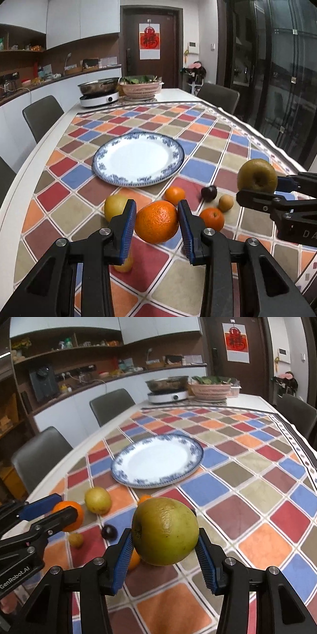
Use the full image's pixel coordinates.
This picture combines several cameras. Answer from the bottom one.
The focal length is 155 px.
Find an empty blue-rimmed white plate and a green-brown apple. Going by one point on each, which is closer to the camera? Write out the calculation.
Empty blue-rimmed white plate: pixel (122, 473), depth ≈ 32.8 cm
Green-brown apple: pixel (165, 532), depth ≈ 9.0 cm
Depths: 9.0 < 32.8
Closer: green-brown apple
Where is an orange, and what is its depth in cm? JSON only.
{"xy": [80, 515], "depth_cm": 15.0}
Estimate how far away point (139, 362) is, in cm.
168.4
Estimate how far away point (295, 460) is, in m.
0.288
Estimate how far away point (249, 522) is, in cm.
20.5
